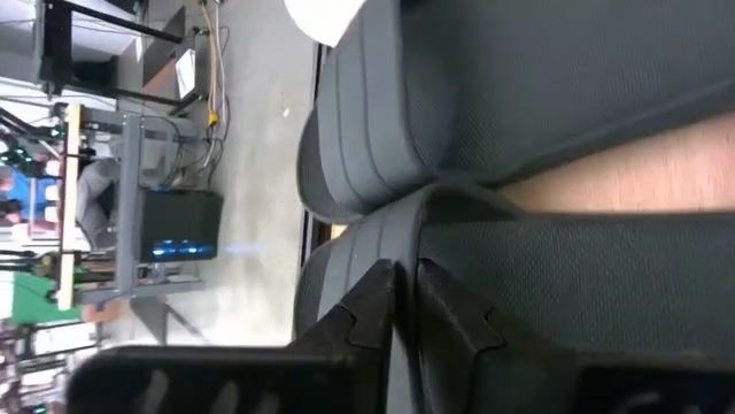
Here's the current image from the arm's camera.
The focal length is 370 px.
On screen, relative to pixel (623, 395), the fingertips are higher.
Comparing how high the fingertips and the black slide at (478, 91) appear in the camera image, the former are lower.
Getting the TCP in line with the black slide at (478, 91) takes 3.2 centimeters to the right and 5.0 centimeters up.
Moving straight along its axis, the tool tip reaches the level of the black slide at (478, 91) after 5.6 centimeters.
